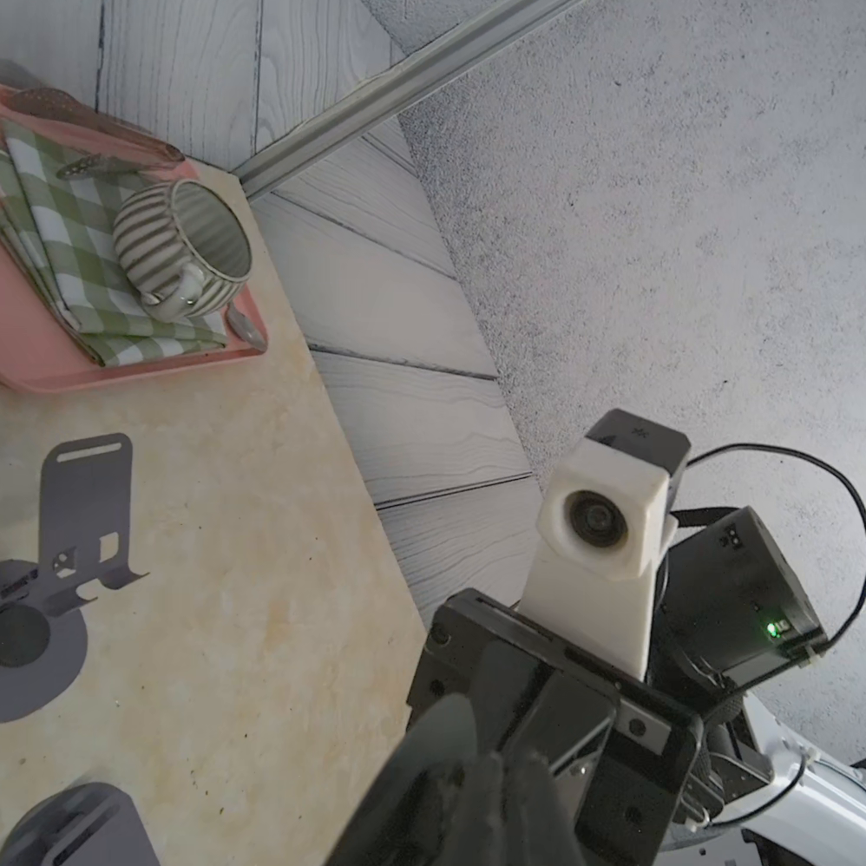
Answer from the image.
How far into the scene is the striped mug, counting from the camera? Use a full sentence. Looking through the camera, the striped mug is about 45.8 cm away.
How wide should I open the fingers to get around the striped mug? Use a full sentence. The width of the striped mug is 10.8 cm.
